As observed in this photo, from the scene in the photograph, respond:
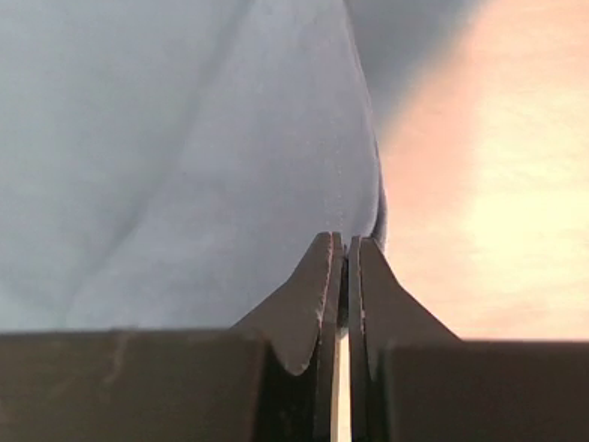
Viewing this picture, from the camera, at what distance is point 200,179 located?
0.942 feet

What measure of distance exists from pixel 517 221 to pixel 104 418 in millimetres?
276

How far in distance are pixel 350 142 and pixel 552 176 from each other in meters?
0.10

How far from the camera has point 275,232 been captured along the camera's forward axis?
0.925 ft

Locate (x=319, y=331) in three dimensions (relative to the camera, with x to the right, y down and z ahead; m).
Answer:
(0.004, 0.016, 0.089)

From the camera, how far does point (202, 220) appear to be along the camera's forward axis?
0.29 m

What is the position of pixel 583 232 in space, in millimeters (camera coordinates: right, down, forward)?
(144, 6, 281)

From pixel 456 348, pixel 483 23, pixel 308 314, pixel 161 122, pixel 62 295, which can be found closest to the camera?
pixel 456 348

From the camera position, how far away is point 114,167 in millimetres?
292

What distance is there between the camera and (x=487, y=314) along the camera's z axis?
0.29 meters

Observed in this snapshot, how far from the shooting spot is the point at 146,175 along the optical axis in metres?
0.29

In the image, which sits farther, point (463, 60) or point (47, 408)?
point (463, 60)

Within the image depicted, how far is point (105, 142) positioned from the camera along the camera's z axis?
0.29 m

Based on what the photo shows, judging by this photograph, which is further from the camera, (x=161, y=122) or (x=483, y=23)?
(x=161, y=122)

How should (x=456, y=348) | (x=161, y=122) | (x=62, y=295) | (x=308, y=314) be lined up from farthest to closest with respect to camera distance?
(x=62, y=295), (x=161, y=122), (x=308, y=314), (x=456, y=348)

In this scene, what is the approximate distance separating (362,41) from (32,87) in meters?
0.16

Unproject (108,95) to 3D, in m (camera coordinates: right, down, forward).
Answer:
(-0.087, -0.060, 0.285)

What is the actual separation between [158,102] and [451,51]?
0.463 ft

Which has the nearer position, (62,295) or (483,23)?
(483,23)

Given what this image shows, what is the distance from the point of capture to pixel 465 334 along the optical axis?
0.29 metres

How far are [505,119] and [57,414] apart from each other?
271 mm

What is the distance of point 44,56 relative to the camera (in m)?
0.28

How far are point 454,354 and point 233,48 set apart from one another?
0.26 m
